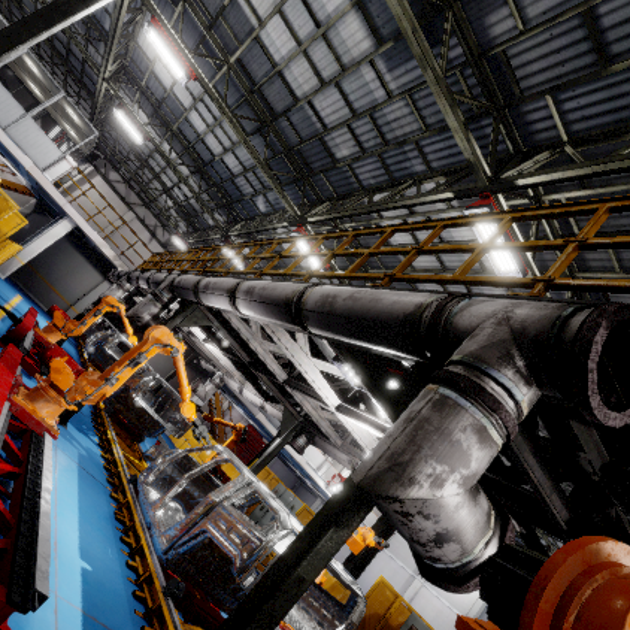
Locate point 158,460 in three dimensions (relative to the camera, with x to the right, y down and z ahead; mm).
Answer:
(-2539, 2382, 7896)

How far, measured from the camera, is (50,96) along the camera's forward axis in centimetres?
2319

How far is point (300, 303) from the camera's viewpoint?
4.76m

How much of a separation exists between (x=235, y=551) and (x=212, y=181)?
734 inches

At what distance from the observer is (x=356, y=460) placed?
9523mm

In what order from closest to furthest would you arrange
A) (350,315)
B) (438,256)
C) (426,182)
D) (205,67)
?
(350,315) → (426,182) → (438,256) → (205,67)

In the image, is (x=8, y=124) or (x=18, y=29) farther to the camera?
(x=8, y=124)

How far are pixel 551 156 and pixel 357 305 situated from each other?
6090mm

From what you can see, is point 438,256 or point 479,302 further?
point 438,256

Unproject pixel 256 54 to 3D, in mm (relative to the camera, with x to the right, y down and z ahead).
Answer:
(-1527, -6837, 12618)

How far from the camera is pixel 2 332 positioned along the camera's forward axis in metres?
11.8

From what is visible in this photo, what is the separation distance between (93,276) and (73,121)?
7680mm

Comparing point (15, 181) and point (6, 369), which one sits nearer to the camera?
point (6, 369)

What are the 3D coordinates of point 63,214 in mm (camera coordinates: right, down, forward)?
(-12633, -5077, 24522)

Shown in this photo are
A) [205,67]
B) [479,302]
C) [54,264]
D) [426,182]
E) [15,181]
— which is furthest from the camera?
[15,181]

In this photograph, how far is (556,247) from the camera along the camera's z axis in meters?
4.00

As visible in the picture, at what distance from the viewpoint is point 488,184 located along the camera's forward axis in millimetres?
8371

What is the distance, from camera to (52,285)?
2505cm

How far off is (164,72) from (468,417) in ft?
61.0

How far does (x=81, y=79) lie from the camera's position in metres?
24.8

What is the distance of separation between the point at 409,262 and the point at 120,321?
32.4m

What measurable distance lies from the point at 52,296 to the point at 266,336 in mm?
18598

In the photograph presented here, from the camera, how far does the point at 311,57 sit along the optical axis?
11145mm
